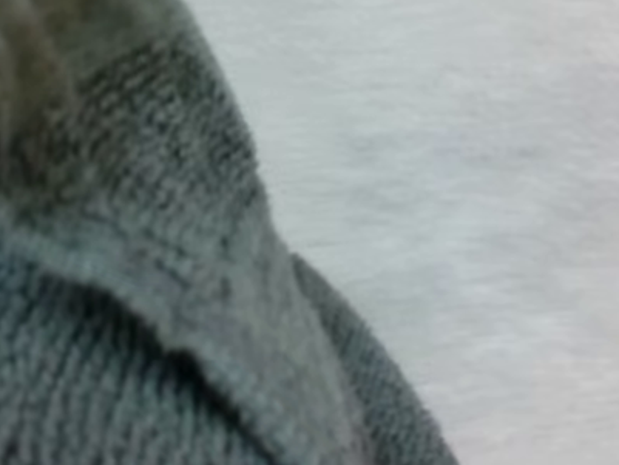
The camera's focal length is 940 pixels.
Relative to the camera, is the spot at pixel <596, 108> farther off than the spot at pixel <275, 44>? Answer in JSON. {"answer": true}
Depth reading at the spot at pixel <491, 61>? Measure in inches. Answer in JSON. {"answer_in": 10.9}
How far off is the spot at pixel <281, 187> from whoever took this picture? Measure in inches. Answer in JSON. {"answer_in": 9.8}
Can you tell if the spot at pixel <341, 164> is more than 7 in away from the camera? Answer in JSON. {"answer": true}
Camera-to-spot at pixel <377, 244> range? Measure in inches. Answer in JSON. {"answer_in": 10.2}
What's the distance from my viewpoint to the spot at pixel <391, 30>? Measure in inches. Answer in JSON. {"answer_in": 10.4}
